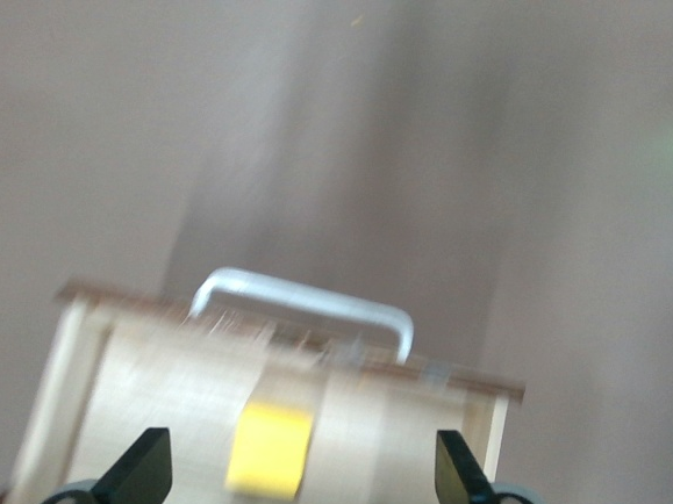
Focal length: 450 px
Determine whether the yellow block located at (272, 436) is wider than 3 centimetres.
Yes.
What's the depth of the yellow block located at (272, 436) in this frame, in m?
0.328 metres.
